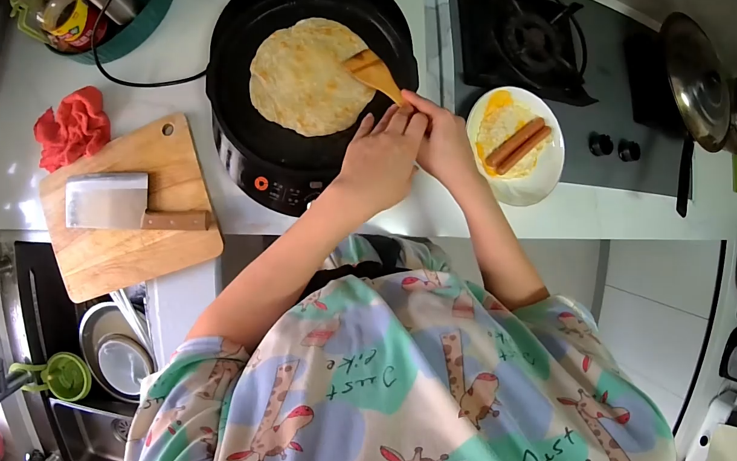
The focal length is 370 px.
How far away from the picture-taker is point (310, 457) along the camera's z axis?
0.631ft

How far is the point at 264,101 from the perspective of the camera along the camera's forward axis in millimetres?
512

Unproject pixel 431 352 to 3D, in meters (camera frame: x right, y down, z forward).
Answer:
(0.048, 0.090, 0.263)

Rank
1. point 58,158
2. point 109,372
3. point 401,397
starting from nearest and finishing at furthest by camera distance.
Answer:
1. point 401,397
2. point 58,158
3. point 109,372

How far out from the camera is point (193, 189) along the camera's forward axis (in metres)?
0.55

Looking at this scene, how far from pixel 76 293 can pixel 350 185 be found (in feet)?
1.88

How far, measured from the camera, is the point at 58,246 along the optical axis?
0.52 m

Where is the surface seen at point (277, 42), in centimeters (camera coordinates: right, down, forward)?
(-13.5, -28.9, 50.7)

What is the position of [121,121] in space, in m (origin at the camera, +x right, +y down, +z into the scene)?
(-0.437, -0.198, 0.536)

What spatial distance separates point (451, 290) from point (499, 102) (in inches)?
15.64

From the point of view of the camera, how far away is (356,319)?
1.041ft

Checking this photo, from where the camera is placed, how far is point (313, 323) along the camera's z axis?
311 millimetres

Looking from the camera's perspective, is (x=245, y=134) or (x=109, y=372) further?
(x=109, y=372)

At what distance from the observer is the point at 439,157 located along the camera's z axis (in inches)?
16.74

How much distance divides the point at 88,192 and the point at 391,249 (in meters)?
0.52

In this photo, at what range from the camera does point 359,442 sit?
0.20m

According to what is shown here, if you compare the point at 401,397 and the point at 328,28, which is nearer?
the point at 401,397

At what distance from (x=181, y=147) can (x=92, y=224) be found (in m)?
0.22

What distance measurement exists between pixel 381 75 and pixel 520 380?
1.435 feet

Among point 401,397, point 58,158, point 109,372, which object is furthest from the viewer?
point 109,372

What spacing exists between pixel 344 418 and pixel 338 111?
0.43 meters

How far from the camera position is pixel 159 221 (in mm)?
528
